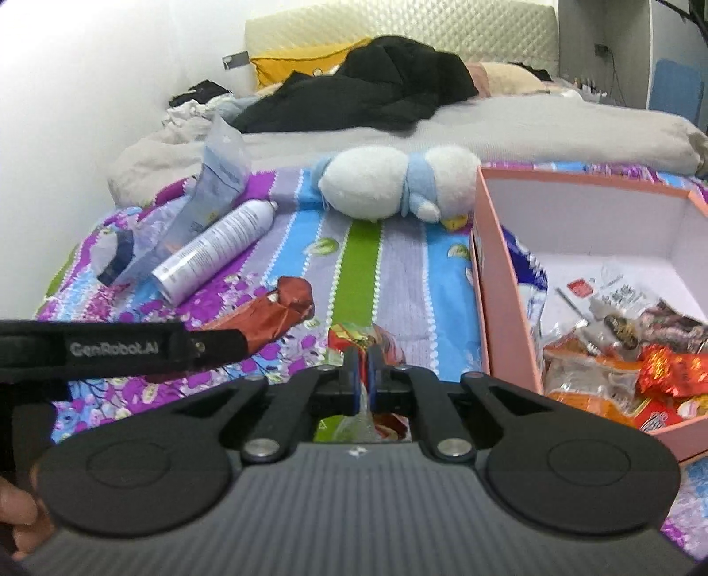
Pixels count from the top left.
Input: Estimate the distance from the camera to the spot at (285,352). Tell me briefly.
Output: Maybe 12.6 inches.
Input: ok so the spot at (460,47) and the spot at (463,125), which one is further away from the camera in this shot
Tell me briefly.
Output: The spot at (460,47) is further away.
Input: Estimate how far from the lens the spot at (430,69) is. Tell me briefly.
Output: Roughly 28.6 inches.
